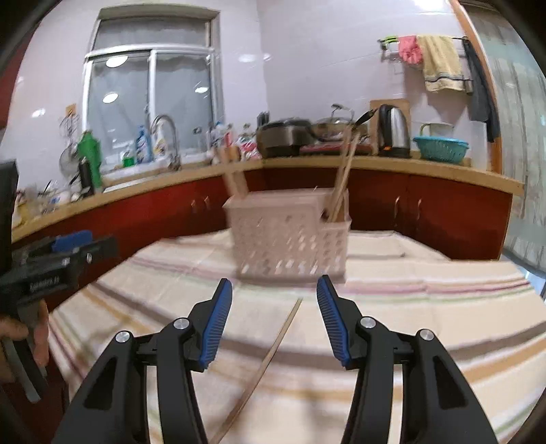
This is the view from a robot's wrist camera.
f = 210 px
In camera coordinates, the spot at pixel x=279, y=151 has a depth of 113 cm.
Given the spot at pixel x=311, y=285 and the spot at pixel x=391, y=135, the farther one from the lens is the spot at pixel x=391, y=135.
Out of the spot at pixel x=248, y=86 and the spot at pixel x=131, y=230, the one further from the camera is the spot at pixel x=248, y=86.
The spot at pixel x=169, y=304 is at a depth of 31 cm.
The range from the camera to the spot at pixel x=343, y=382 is 17 cm.
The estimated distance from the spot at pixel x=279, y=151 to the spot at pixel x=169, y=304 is 102 cm.
